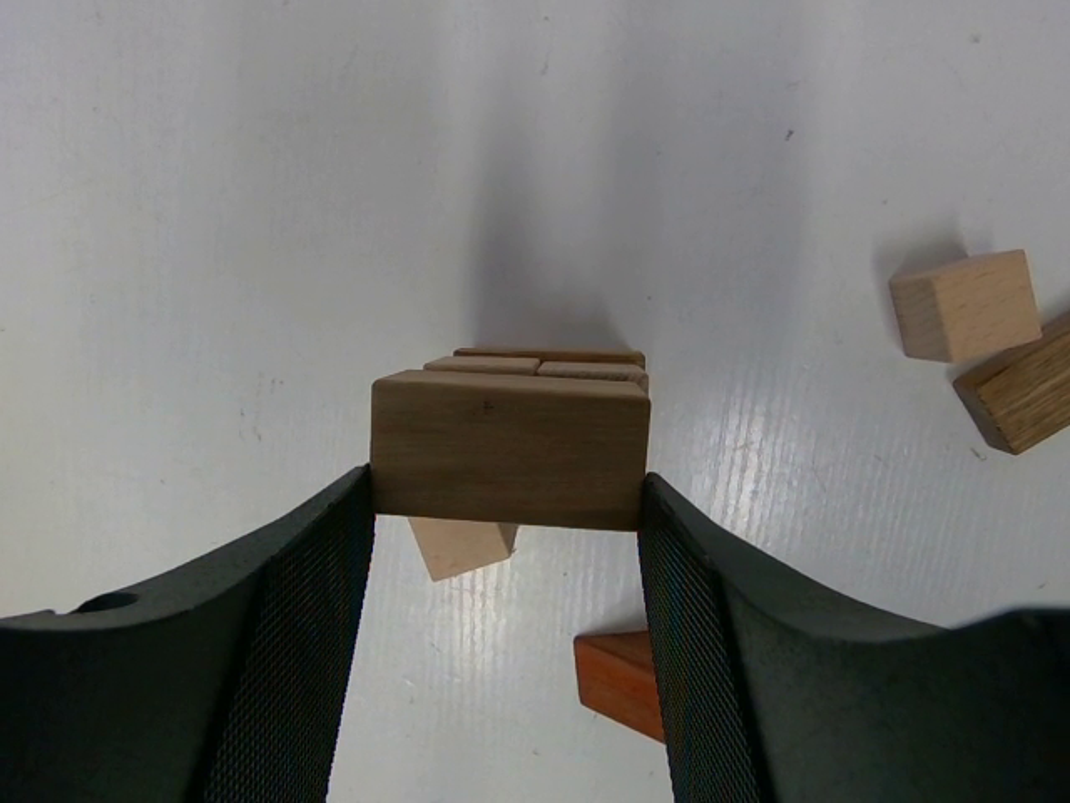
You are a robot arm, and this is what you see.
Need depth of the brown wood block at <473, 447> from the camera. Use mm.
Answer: 140 millimetres.
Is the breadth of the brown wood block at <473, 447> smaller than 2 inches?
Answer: Yep
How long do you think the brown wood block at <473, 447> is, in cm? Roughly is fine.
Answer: Probably 6 centimetres.
